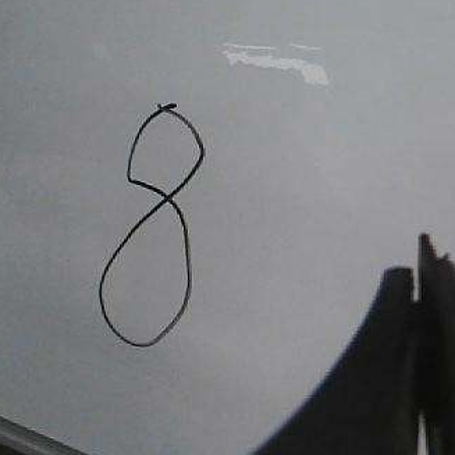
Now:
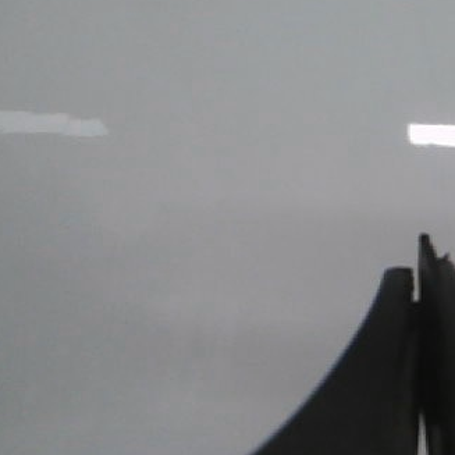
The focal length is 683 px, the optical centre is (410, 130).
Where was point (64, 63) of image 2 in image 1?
[356, 121]
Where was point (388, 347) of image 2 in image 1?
on the gripper
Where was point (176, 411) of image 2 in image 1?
hidden
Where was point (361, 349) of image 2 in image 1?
on the gripper
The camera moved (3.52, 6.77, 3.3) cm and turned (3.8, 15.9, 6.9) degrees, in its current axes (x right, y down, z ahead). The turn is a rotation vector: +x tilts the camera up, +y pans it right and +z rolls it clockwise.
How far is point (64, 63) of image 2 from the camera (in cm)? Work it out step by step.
Match in image 1: (356, 121)
Lens distortion: small
Corrected for the turn = (356, 121) rotated by (-3.8, -15.9, -6.9) degrees = (158, 186)
Disparity in y = 186 - 63 = 123 px
Pixels from centre = 186 - 130 = 56 px
Depth = (focal length · move down - pixels from centre · move ahead) / disparity = (683 · 6.77 - 56 · 3.3) / 123 = (4623.91 - 184.8) / 123 = 4439.11 / 123 = 36.1 cm
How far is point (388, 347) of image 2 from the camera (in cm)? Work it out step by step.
Match in image 1: it moves with the camera, so can't triangulate
Depth by eye ≈ 8.6 cm
